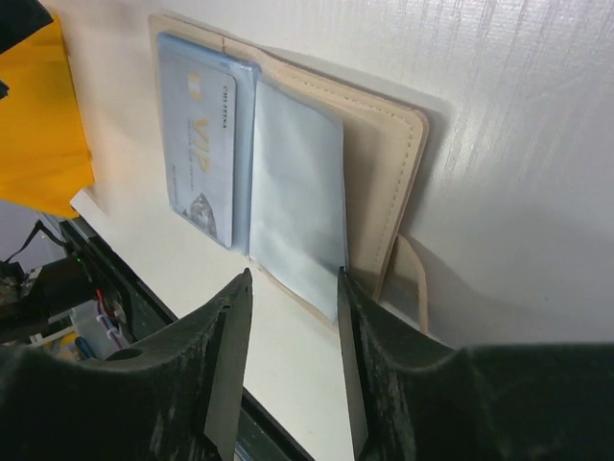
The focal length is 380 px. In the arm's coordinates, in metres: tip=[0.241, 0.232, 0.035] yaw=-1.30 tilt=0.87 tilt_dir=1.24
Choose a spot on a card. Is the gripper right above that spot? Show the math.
Card: pixel (201, 144)
Going straight down, the gripper lands at: (327, 264)
Error right in the image: about -0.073 m
Error up in the image: about 0.044 m
Image right, in the arm's axes = (cos(yaw), sin(yaw)) = (cos(-1.30), sin(-1.30)) = (0.267, -0.964)
Image up, in the arm's axes = (-sin(yaw), cos(yaw)) = (0.964, 0.267)
Move = error right * image right + error up * image up = -0.073 * (0.267, -0.964) + 0.044 * (0.964, 0.267) = (0.023, 0.082) m
Goal = tip + move = (0.241, 0.232) + (0.023, 0.082) = (0.264, 0.314) m
Distance to move = sqrt(0.023^2 + 0.082^2) = 0.085 m
Lined up (within 0.02 m)? 0.085 >= 0.02, so no
